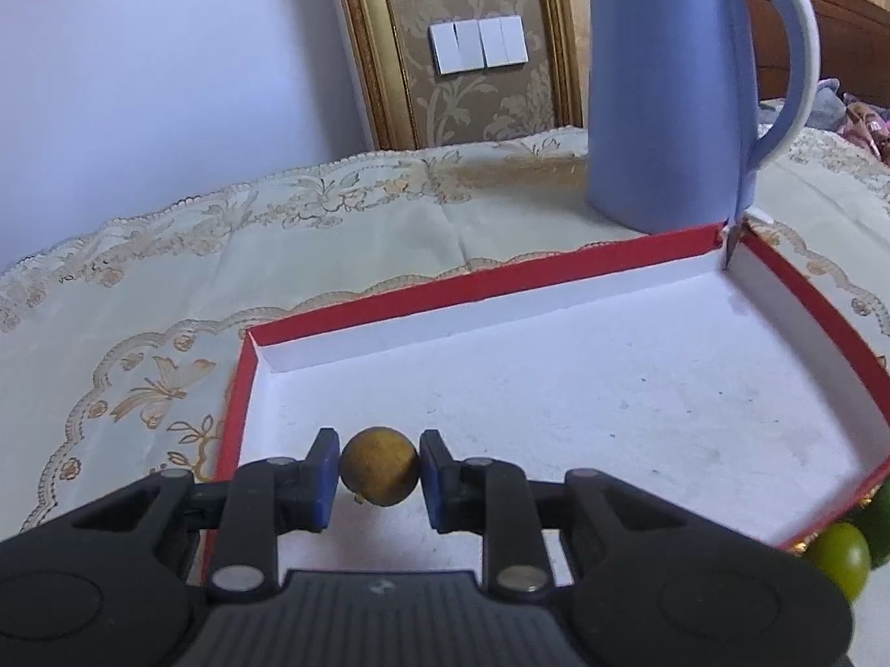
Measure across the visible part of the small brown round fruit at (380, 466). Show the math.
Real size ≈ 2.3 cm
Edges: (354, 493), (408, 438)
Size in pixels = √((408 − 354)² + (493 − 438)²) = 77 px
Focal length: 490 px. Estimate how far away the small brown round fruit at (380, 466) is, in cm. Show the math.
Depth = focal length × real size / size in pixels = 490 × 2.3 / 77 = 14.6 cm
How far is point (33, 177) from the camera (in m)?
0.751
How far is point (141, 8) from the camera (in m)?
0.649
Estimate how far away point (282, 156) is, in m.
0.860
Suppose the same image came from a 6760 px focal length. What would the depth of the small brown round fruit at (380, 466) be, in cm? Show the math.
Depth = focal length × real size / size in pixels = 6760 × 2.3 / 77 = 201.9 cm
